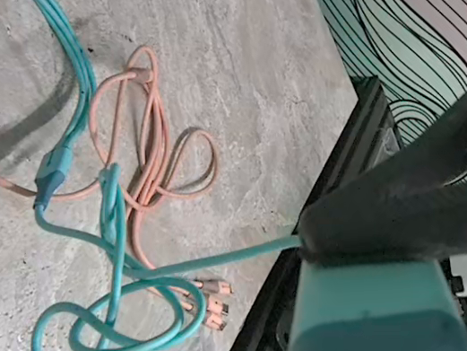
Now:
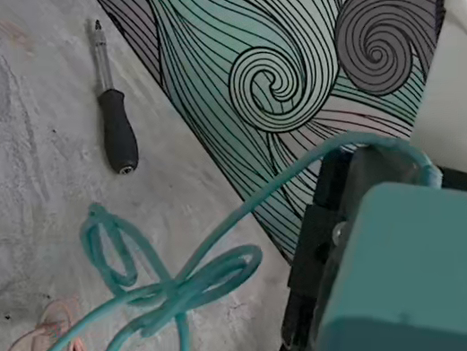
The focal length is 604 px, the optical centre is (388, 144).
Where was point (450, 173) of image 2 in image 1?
moved
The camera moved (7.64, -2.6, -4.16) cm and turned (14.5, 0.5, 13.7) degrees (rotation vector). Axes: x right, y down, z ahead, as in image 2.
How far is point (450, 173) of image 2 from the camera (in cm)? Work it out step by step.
In image 1: it moved, so can't triangulate
Depth: about 18.5 cm
